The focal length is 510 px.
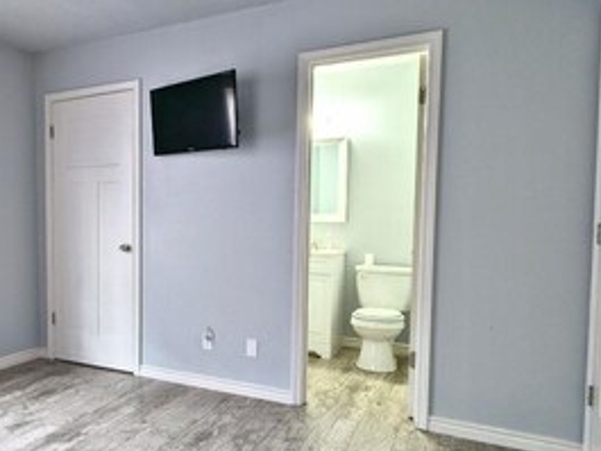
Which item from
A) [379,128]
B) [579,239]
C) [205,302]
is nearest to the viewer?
[579,239]

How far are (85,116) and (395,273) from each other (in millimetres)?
2649

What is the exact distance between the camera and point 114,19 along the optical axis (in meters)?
3.16

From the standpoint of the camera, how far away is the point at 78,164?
11.7 ft

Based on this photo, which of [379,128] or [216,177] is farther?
[379,128]

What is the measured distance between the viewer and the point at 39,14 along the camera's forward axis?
9.71 ft

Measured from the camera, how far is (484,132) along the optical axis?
9.51 ft

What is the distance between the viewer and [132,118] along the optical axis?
3412 millimetres

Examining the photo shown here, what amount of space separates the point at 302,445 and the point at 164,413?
81 centimetres

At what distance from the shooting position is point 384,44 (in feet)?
9.83

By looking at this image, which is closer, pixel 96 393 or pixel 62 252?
pixel 96 393

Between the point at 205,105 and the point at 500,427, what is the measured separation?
7.74ft

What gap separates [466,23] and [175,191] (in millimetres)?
1838

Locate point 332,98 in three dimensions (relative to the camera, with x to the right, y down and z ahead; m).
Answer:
(0.15, -1.08, 4.72)

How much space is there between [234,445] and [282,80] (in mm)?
2076

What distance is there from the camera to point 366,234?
464 cm

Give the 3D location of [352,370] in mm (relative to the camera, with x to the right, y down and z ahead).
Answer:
(292, 1085, 3952)

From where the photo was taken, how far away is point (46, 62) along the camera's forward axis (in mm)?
3599

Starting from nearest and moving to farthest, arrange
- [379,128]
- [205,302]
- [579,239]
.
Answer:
[579,239] → [205,302] → [379,128]

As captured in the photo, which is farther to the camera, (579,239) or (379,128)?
(379,128)

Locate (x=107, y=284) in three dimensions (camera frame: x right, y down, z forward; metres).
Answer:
(-1.47, 0.44, 3.53)

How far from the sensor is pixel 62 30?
10.7ft
